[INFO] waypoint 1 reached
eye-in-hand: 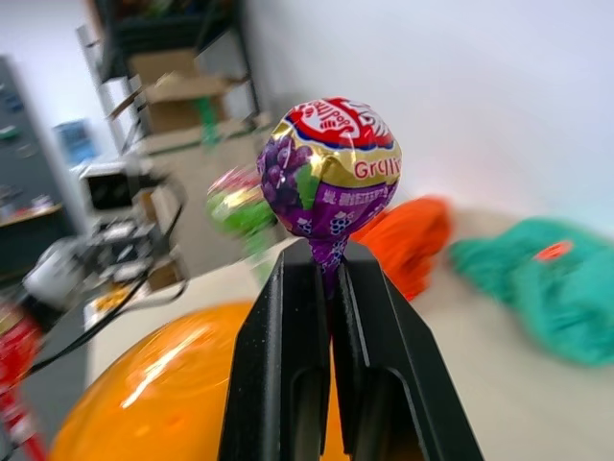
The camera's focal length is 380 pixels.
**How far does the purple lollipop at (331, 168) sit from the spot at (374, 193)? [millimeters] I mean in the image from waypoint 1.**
10

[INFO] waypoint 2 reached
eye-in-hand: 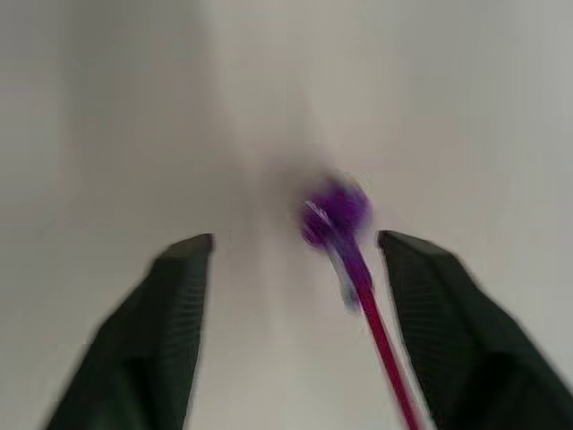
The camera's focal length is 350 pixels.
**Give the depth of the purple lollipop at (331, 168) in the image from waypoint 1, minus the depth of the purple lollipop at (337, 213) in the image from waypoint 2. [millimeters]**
-45

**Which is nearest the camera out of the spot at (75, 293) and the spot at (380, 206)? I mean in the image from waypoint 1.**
spot at (380, 206)

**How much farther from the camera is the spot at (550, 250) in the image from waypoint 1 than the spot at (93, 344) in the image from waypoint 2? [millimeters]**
423

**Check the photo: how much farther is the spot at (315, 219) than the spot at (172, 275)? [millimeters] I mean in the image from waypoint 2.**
43

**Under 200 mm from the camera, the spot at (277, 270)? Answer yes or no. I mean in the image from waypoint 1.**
yes

